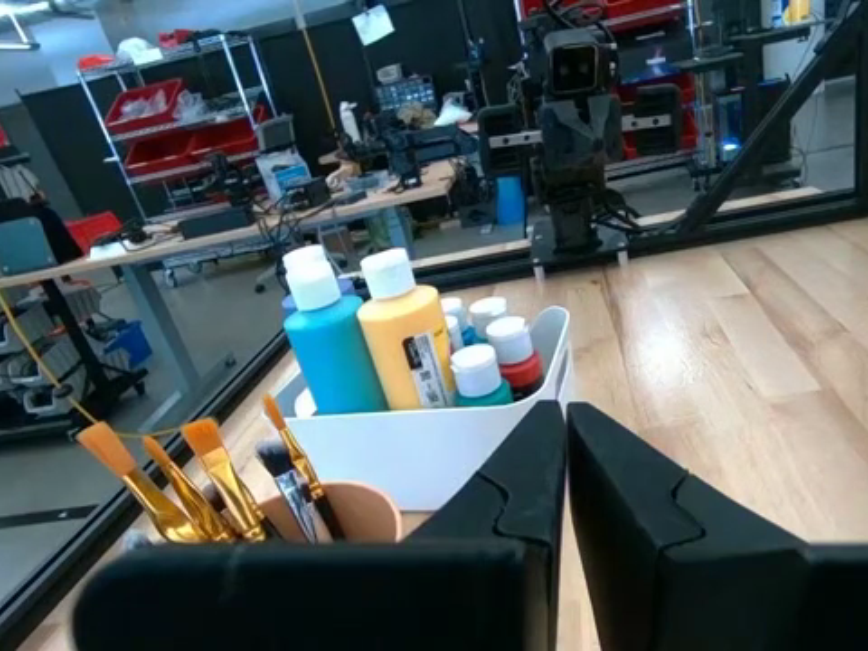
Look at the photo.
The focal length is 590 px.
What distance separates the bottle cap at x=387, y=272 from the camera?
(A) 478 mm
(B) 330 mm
B
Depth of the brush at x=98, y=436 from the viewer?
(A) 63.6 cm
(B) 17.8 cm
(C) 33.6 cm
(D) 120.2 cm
B
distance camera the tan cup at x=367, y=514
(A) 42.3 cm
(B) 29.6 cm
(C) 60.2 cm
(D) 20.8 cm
D
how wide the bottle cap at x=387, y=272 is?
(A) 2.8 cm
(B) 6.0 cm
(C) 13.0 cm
A
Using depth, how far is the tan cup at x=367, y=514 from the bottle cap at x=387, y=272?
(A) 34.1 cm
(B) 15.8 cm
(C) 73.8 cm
B
